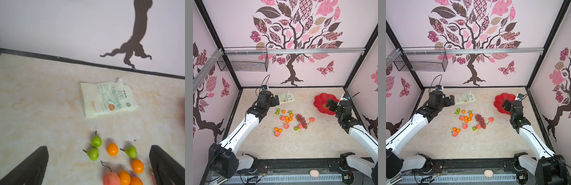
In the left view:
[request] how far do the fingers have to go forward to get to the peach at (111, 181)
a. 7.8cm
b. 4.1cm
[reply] a
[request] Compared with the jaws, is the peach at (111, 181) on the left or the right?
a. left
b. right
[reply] b
